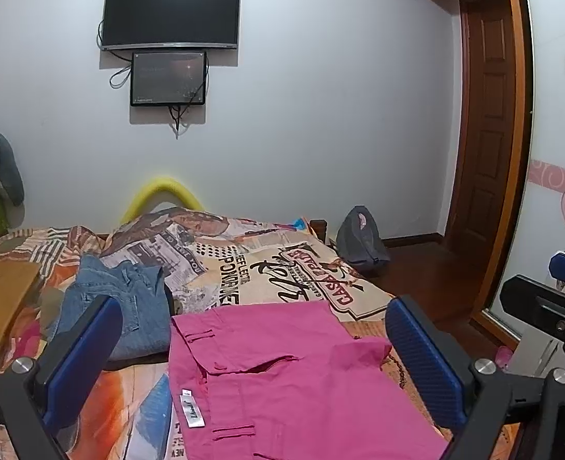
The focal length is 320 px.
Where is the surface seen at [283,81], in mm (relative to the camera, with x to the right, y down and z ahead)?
(16, -828, 1656)

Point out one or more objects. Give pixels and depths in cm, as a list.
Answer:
- grey backpack [362,242]: 185.0 cm
- printed bedspread [294,278]: 71.0 cm

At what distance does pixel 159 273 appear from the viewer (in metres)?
0.690

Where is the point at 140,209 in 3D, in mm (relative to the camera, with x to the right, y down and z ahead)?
(-783, -106, 1633)

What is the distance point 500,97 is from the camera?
1.636 meters

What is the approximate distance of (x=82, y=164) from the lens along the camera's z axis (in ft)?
4.772

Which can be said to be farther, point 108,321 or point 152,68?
point 152,68

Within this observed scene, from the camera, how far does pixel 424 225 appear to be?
93.92 inches

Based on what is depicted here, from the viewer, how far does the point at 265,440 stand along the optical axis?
28.1cm

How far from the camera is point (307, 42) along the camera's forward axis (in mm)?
1611

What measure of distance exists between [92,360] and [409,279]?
2003 mm

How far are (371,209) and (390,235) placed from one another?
30.2cm

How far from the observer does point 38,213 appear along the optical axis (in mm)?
1444

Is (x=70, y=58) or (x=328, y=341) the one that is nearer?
(x=328, y=341)

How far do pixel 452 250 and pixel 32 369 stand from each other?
2.608m

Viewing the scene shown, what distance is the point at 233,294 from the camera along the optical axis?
2.020ft

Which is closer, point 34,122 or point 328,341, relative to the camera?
point 328,341

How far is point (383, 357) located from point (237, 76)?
1559 mm
